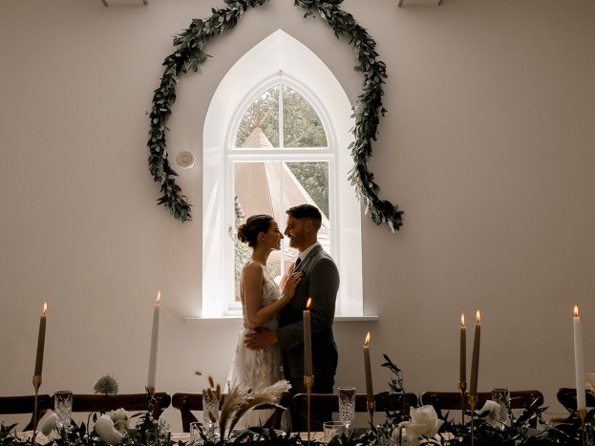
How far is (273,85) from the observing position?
16.4 ft

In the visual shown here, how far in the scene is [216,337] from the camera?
431cm

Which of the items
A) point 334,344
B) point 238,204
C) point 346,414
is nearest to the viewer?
point 346,414

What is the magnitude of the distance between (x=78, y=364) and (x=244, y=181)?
5.54 ft

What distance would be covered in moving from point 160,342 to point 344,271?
1.34 metres

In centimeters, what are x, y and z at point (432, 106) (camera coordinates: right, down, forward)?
(90, -78, 447)

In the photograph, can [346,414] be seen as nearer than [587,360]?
Yes

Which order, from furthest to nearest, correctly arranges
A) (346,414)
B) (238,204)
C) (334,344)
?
1. (238,204)
2. (334,344)
3. (346,414)

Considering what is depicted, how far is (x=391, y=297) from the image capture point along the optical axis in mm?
4333

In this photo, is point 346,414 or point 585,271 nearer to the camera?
point 346,414

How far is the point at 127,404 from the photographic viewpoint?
2.89 m

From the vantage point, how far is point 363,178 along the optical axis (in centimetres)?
434

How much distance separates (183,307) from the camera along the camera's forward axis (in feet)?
14.1

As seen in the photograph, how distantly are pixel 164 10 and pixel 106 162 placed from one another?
3.65ft

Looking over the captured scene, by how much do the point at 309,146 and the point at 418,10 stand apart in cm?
122

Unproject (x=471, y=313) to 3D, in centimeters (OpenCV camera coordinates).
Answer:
(114, 59, 437)

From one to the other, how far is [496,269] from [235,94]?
2212 millimetres

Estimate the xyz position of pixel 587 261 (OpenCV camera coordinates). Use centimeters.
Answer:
(190, 25, 438)

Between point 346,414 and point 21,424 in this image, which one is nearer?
point 346,414

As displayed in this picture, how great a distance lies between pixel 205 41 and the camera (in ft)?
14.8

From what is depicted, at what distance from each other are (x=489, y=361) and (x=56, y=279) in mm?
2865

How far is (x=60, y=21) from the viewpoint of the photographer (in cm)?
455

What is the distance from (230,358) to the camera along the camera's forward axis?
169 inches
